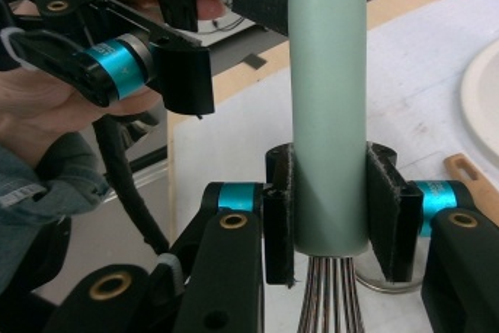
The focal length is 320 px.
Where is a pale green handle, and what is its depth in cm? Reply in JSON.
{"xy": [326, 5], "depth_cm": 8.1}
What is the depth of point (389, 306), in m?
0.200
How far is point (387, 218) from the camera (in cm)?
7.4
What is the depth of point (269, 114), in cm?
35.9
